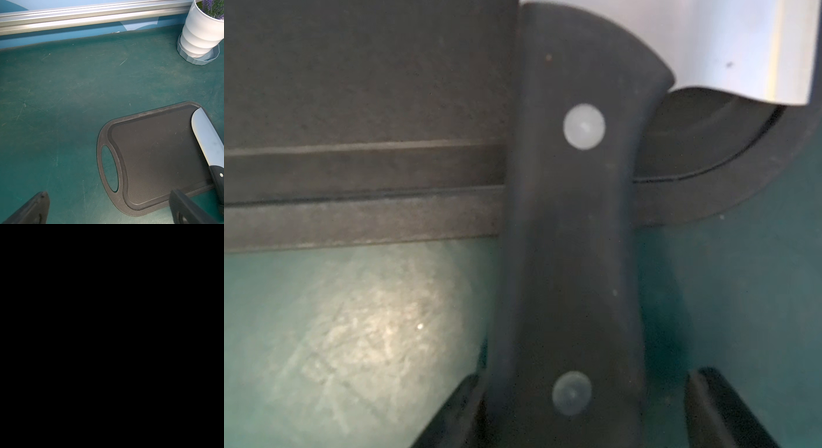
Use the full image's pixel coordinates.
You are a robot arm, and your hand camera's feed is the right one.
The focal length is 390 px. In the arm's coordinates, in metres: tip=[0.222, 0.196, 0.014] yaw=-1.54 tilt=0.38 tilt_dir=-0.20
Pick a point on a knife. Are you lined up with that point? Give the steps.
Knife: at (583, 209)
Where the gripper would land: (598, 416)
Offset right in the picture ≈ -0.005 m
Offset up in the picture ≈ 0.049 m
Picture right, in the arm's axes = (cos(yaw), sin(yaw)) = (cos(-1.54), sin(-1.54)) = (0.031, -1.000)
Picture up, in the arm's axes = (-sin(yaw), cos(yaw)) = (1.000, 0.031)
Move = offset right · picture right + offset up · picture up = -0.005 · (0.031, -1.000) + 0.049 · (1.000, 0.031) = (0.049, 0.007) m
Goal = tip + move = (0.222, 0.196) + (0.049, 0.007) = (0.271, 0.203) m
Distance to move = √(0.049² + 0.007²) = 0.049 m
Lined up (within 0.02 m)? 0.049 ≥ 0.02, so no
